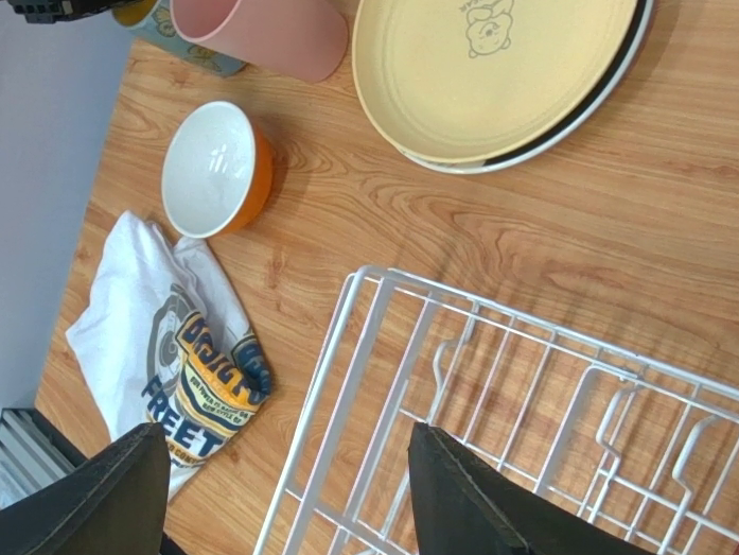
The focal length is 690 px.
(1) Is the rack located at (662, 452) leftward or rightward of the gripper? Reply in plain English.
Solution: Right, as far as I can tell.
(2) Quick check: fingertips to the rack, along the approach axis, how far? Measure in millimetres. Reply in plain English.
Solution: The rack: 125 mm.
